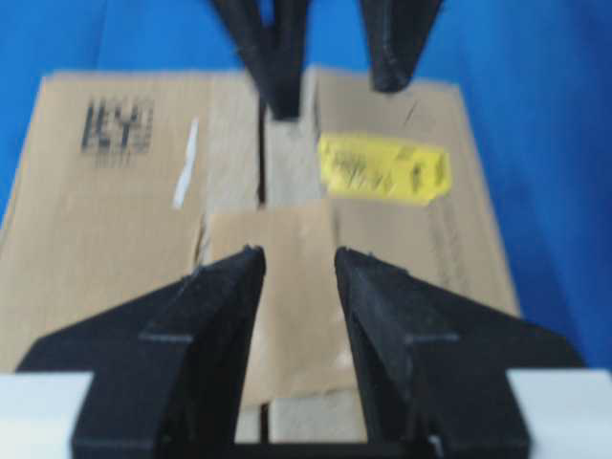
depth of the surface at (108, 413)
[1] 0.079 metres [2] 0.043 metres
[1]
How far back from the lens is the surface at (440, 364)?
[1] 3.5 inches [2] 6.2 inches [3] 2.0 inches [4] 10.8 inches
[1]
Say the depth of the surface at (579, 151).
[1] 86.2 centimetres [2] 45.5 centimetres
[2]
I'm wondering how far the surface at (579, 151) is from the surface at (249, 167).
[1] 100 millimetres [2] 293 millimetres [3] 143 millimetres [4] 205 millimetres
[2]
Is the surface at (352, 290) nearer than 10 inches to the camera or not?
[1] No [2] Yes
[2]
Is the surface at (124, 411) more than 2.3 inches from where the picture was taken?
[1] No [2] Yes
[2]
